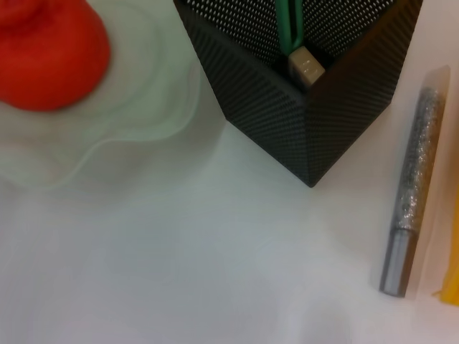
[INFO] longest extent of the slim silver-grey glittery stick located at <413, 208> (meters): 0.135
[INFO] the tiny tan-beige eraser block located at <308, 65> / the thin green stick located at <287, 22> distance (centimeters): 3.0
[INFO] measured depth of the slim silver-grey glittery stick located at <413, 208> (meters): 0.228
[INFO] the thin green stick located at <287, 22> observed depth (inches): 9.0
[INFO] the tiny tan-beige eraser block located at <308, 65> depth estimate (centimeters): 24.8
